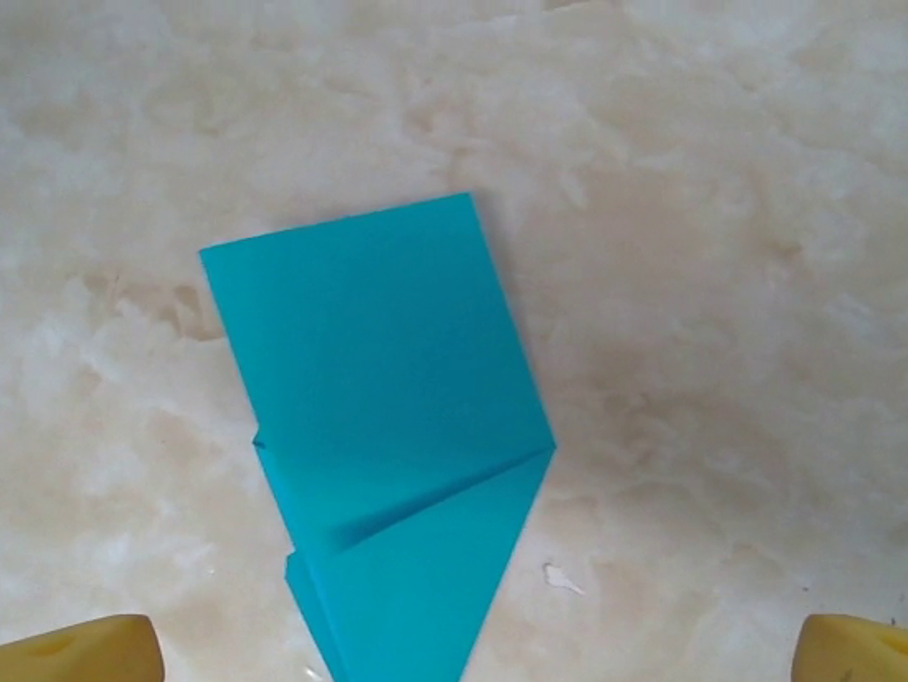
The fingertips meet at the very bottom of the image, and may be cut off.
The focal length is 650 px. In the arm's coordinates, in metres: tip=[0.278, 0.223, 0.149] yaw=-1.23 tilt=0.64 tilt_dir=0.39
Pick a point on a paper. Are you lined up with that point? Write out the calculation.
Paper: pixel (383, 481)
Where the gripper would land if it went straight down: (490, 579)
Offset right in the image ≈ -0.035 m
Offset up in the image ≈ 0.033 m
Image right, in the arm's axes = (cos(yaw), sin(yaw)) = (cos(-1.23), sin(-1.23)) = (0.334, -0.942)
Image up, in the arm's axes = (-sin(yaw), cos(yaw)) = (0.942, 0.334)
Move = offset right × image right + offset up × image up = -0.035 × (0.334, -0.942) + 0.033 × (0.942, 0.334) = (0.019, 0.044) m
Target = tip + move = (0.278, 0.223) + (0.019, 0.044) = (0.297, 0.267) m
Distance to move = √(0.019² + 0.044²) = 0.048 m
Lined up (within 0.02 m)? 0.048 ≥ 0.02, so no
